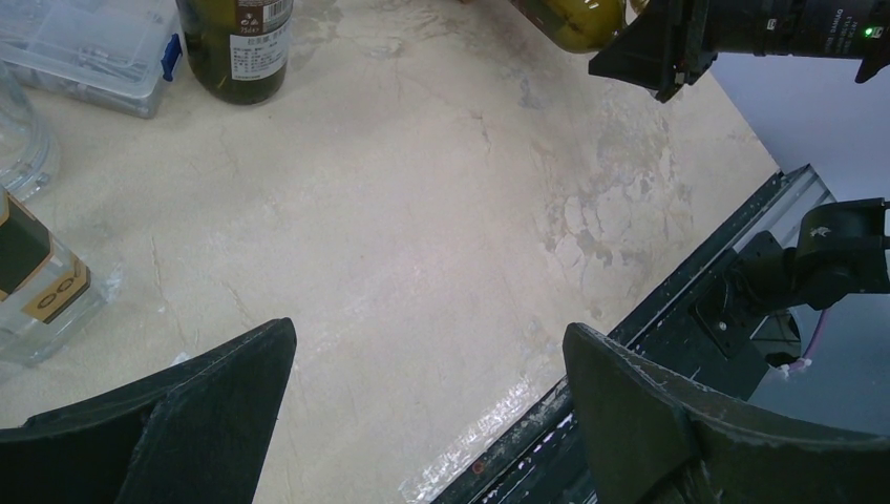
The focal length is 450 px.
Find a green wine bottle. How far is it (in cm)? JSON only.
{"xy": [233, 28], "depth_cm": 29.5}
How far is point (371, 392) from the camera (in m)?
0.343
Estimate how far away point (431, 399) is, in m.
0.359
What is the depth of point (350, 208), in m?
0.383
